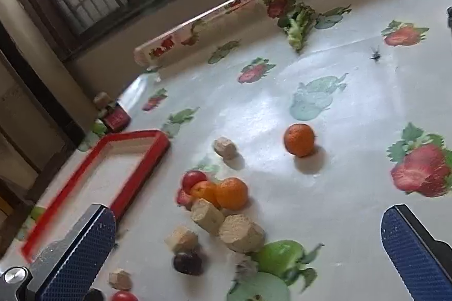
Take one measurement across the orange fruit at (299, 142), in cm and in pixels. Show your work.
Real span ≈ 3.6 cm
Edges: (299, 123), (299, 156)
Span in the image = 156 - 123 = 33 px
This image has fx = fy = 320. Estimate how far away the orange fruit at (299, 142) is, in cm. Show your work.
Depth = focal length · real span / span in the image = 320 · 3.6 / 33 = 34.9 cm
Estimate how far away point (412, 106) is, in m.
0.318
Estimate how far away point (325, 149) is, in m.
0.339
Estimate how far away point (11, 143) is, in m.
1.794
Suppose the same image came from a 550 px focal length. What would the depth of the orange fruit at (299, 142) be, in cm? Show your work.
Depth = focal length · real span / span in the image = 550 · 3.6 / 33 = 60.0 cm
